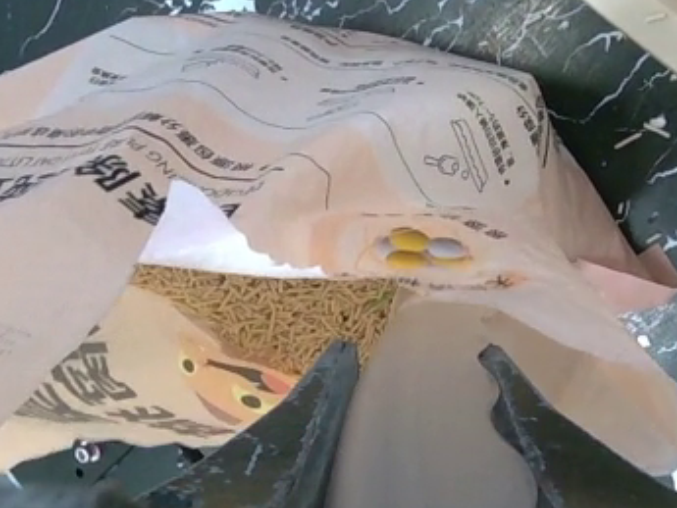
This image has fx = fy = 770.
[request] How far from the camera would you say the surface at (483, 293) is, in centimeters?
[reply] 15.6
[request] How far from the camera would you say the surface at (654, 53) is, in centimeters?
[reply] 21.3
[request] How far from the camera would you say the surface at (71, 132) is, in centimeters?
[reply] 20.7
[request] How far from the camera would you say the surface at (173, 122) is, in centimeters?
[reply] 20.0
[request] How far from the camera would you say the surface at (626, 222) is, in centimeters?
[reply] 30.5
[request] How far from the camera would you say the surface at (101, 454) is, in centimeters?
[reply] 45.8
